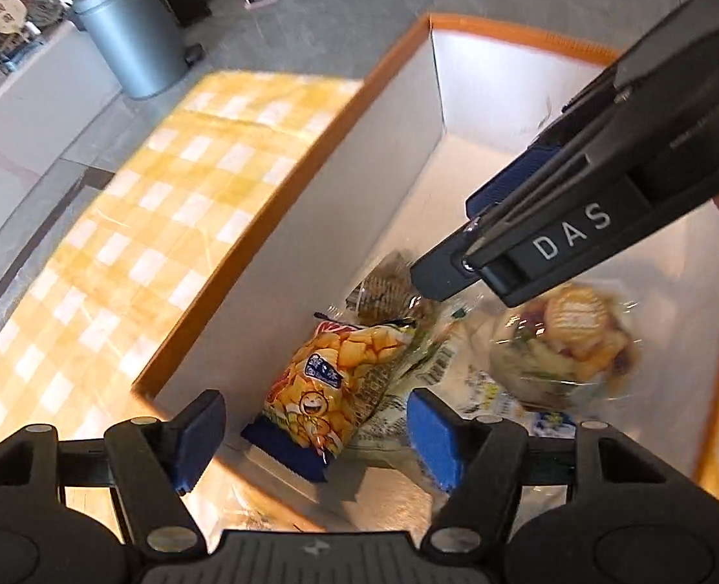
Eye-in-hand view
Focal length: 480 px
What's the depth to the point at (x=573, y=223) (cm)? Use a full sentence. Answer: From the look of it, the point at (x=573, y=223) is 11.2cm from the camera.
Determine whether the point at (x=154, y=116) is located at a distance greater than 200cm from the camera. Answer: no
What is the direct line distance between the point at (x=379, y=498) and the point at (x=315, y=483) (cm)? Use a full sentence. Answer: A straight line from the point at (x=379, y=498) to the point at (x=315, y=483) would be 3.3cm long.
